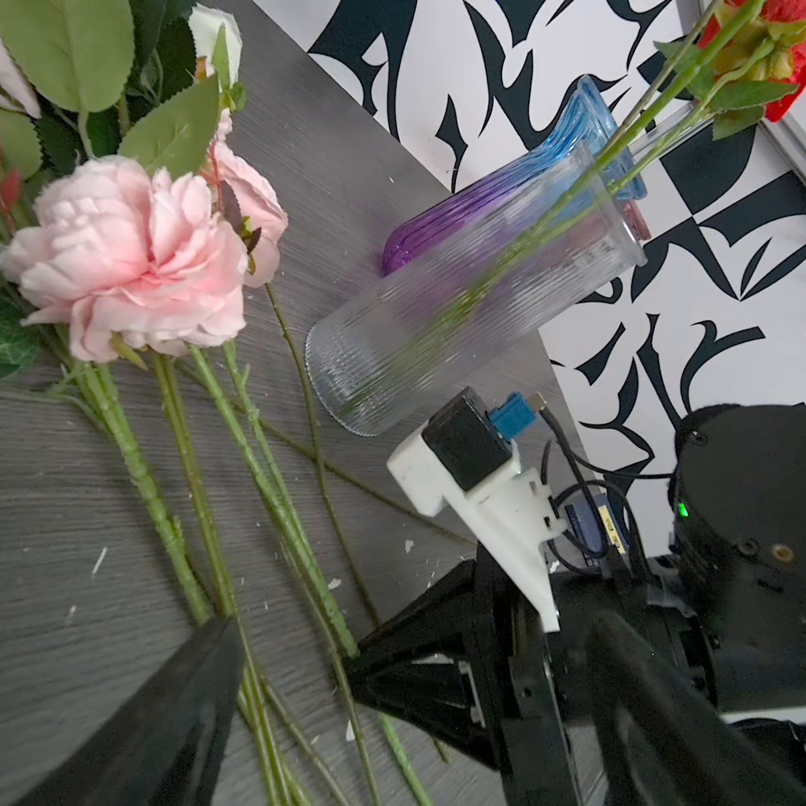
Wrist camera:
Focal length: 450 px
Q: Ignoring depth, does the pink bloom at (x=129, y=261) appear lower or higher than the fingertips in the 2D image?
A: Higher.
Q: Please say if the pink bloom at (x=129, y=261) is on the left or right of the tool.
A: Left.
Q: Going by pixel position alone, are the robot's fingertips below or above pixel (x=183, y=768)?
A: Above.
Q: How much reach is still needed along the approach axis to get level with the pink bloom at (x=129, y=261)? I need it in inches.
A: About 3.2 inches.
